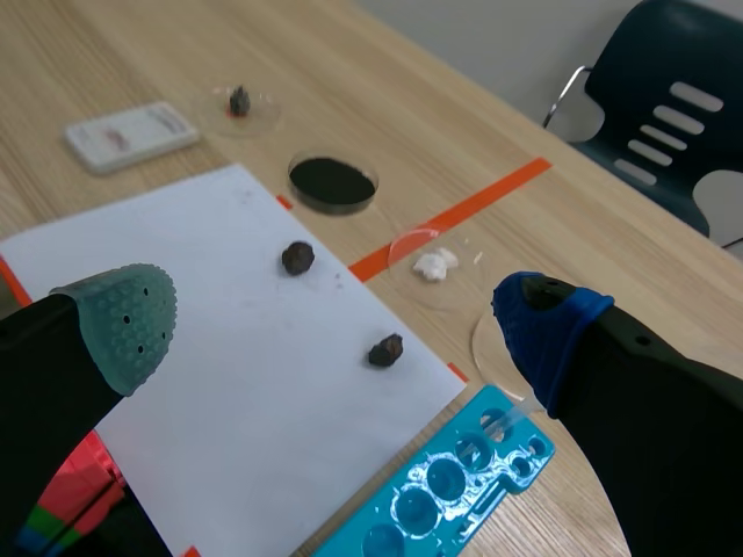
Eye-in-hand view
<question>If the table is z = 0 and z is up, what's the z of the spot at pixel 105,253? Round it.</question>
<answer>0 in</answer>
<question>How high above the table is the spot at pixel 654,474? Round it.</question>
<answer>9 in</answer>
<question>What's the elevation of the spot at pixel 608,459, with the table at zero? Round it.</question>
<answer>9 in</answer>
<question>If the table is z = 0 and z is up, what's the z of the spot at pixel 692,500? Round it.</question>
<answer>9 in</answer>
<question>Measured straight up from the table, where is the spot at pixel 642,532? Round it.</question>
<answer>9 in</answer>
